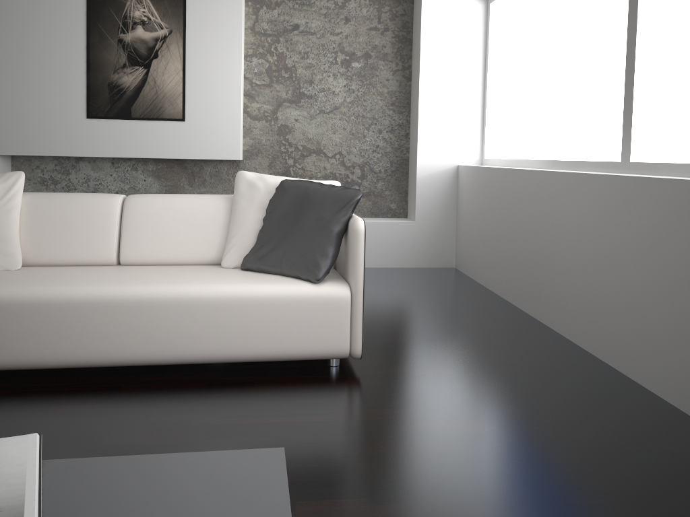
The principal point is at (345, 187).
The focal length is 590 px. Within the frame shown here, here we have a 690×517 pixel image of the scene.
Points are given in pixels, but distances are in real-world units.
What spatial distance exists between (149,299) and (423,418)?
1.16 meters

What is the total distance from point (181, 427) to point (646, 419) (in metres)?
1.65

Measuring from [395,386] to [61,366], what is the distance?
1327 mm

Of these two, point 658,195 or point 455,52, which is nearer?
point 658,195

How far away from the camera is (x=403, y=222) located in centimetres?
495

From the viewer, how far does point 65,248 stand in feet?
9.34

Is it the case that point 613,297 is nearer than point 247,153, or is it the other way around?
point 613,297

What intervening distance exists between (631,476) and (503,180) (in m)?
2.44

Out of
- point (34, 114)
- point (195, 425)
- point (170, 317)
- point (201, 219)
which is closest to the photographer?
point (195, 425)

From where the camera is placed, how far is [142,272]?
2.68 metres

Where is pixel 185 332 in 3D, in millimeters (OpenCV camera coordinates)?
(-645, 586, 2400)

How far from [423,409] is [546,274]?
4.83 ft

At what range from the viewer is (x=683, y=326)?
223 cm

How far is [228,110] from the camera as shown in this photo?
473 centimetres

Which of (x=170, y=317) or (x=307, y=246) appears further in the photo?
(x=307, y=246)

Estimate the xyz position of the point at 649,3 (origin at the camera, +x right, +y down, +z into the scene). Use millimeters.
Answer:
(1482, -899, 2891)

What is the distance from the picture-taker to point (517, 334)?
10.3ft

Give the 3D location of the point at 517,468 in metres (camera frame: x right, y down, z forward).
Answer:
(0.52, 0.85, 1.79)

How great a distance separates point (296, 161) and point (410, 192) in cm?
102

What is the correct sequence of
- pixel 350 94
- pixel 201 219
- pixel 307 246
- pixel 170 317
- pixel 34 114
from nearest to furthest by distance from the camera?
pixel 170 317
pixel 307 246
pixel 201 219
pixel 34 114
pixel 350 94

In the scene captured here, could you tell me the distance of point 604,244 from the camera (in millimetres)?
2768

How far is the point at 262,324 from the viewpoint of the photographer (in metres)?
2.45

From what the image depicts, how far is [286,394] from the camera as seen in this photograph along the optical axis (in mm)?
2294
